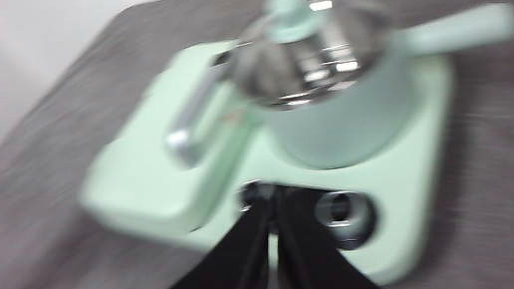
Q1. Would the hand remain short of the chrome handle near (179, 144) following a 60cm forward move along its axis?
A1. No

Q2. can u tell if the chrome handle near (179, 144) is left or right of gripper
A2. Left

Q3. Determine whether the gripper is lined up with the lid near (319, 35) to a tolerance of 2.1cm.
A3. No

Q4. Compute the distance along the gripper's forward axis from the finger tips to the lid near (319, 35).
A4. 27.0cm

